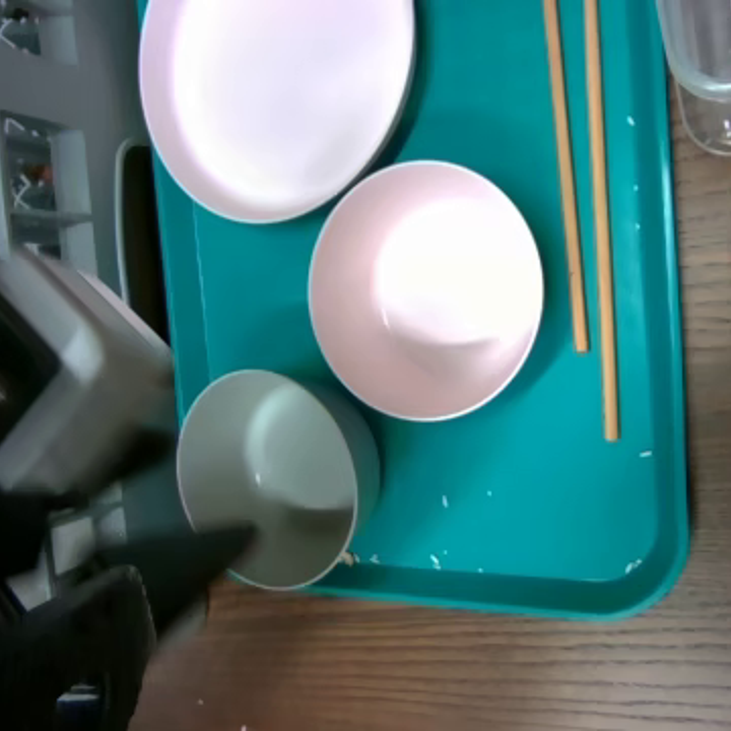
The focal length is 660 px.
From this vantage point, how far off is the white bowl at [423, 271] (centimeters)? About 34.7 centimeters
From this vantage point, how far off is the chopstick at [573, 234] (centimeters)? About 31.7 centimeters
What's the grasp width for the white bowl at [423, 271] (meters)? About 0.114 meters
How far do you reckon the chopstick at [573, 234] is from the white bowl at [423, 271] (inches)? About 3.2 inches
